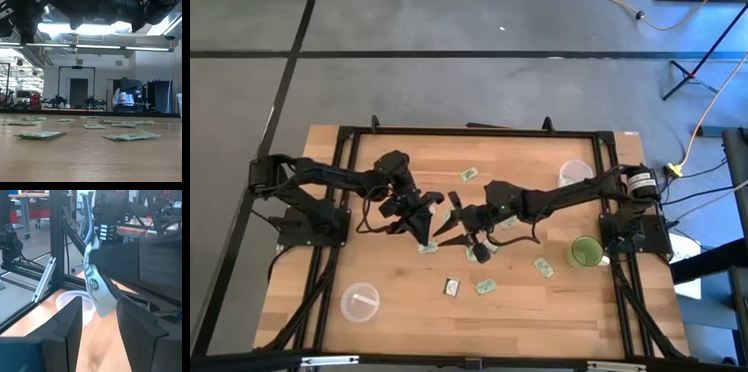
**Work out how far the held packet at pixel (94, 287) is from the camera's viewpoint.
[A] 135 mm [B] 293 mm**
A

**Given the point at (137, 339) and the point at (21, 339), return the one farther from the camera.
[A] the point at (21, 339) [B] the point at (137, 339)**
B

**Estimate the distance that separates the point at (17, 205) and the held packet at pixel (94, 287).
[A] 2114 mm [B] 3903 mm**
B

**What's the distance from my viewpoint to the point at (99, 278)?
[A] 132 mm [B] 88 mm**
A

